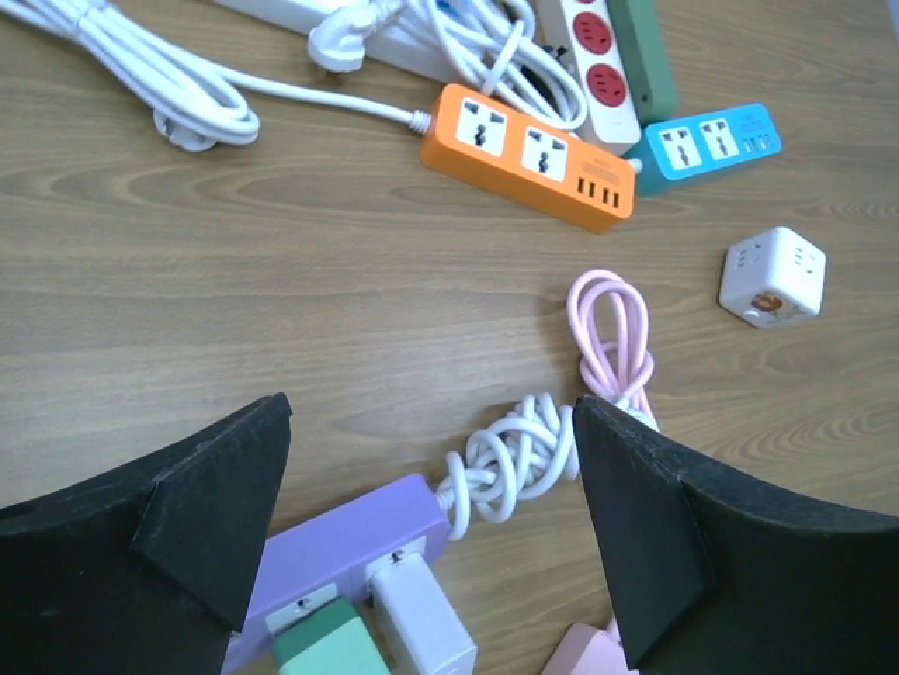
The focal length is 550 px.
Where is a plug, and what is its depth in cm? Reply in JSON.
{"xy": [684, 151], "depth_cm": 44.1}
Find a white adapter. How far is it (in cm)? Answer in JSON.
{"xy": [773, 280], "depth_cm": 41.8}
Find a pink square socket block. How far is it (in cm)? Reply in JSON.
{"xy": [587, 650], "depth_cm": 32.6}
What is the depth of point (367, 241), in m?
0.353
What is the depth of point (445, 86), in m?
0.361
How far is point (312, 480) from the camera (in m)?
0.311
